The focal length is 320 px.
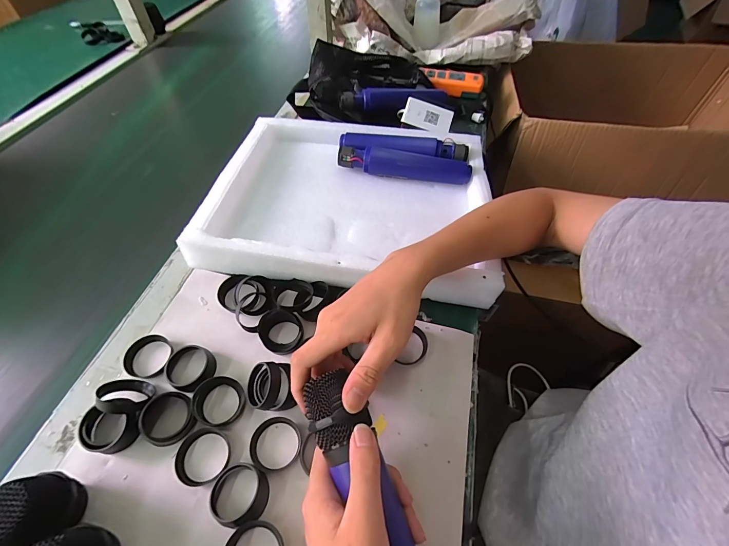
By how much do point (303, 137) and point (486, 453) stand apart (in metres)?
0.54

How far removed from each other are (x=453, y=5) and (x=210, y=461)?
127.6 centimetres

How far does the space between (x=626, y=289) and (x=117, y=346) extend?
50.1cm

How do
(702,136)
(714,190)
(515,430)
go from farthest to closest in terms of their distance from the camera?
(714,190)
(702,136)
(515,430)

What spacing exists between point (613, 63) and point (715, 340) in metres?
0.92

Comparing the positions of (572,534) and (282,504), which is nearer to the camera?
(282,504)

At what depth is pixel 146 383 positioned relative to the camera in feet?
1.05

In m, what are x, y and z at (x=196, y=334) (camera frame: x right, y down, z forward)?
(-0.182, 0.067, 0.352)

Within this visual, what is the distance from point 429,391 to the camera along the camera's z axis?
328 millimetres

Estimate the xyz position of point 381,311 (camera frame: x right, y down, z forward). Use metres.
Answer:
(0.013, 0.030, 0.258)

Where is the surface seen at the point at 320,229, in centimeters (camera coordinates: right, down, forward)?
(-5.7, -5.6, 41.6)

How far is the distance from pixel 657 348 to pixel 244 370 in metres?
0.37

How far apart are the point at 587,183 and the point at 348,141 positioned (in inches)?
21.50

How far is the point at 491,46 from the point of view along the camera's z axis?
675mm

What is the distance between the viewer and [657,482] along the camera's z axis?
0.26m

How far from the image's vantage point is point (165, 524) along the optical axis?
262mm

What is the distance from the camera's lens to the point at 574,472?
0.31 metres

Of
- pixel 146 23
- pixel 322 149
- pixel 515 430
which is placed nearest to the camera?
pixel 515 430

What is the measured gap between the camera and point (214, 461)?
0.931 feet

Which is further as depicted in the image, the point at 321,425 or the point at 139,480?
the point at 139,480

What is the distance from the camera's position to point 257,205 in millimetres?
421

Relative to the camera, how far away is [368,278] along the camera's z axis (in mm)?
288

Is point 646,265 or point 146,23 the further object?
point 146,23
